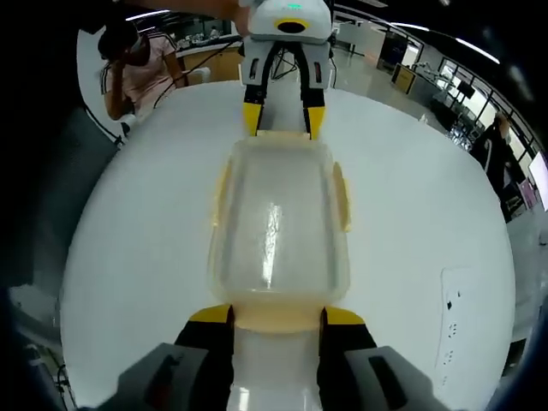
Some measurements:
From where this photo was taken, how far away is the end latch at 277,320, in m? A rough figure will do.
0.11 m
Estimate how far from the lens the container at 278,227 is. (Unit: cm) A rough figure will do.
15 cm
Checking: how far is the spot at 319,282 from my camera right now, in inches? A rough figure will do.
5 in
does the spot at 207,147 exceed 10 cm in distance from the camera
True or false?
true
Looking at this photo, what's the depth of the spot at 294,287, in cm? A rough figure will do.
13 cm
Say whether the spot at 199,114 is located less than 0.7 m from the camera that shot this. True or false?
true
